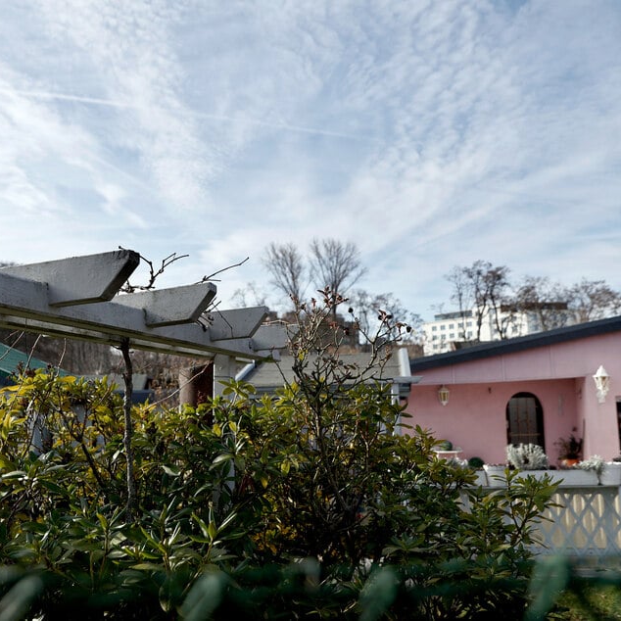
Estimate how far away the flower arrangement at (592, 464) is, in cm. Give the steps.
Edge pixels: (575, 464), (601, 473)
Physical size: about 28.3 cm
Size in the image = sqrt((601 - 575)^2 + (473 - 464)^2) = 28 px
Focal length: about 620 px
Depth = focal length * physical size / size in the image = 620 * 28.3 / 28 = 626.6 cm
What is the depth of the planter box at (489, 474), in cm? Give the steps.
Edge pixels: (476, 474), (505, 474)
Physical size: about 30.9 cm
Size in the image = 505 - 476 = 29 px
Depth = focal length * physical size / size in the image = 620 * 30.9 / 29 = 660.6 cm
